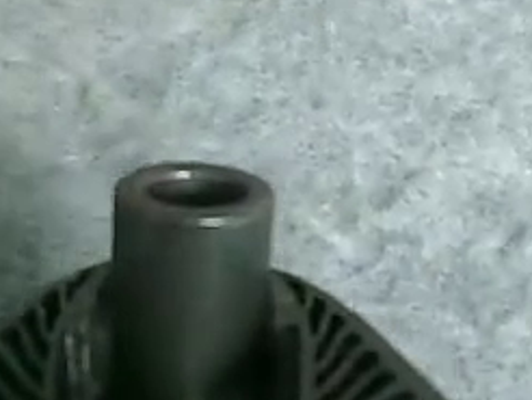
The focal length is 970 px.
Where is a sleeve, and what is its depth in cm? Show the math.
Position in the image: (191, 314)
Edge pixels: (110, 325), (272, 331)
Size in pixels = √((272 − 110)² + (331 − 325)²) = 162 px
Physical size ≈ 1.9 cm
Distance from the camera = focal length × physical size ÷ size in pixels = 970 × 1.9 ÷ 162 = 11.4 cm
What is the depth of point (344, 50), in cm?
23.1
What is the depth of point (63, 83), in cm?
21.1
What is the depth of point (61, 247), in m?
0.19
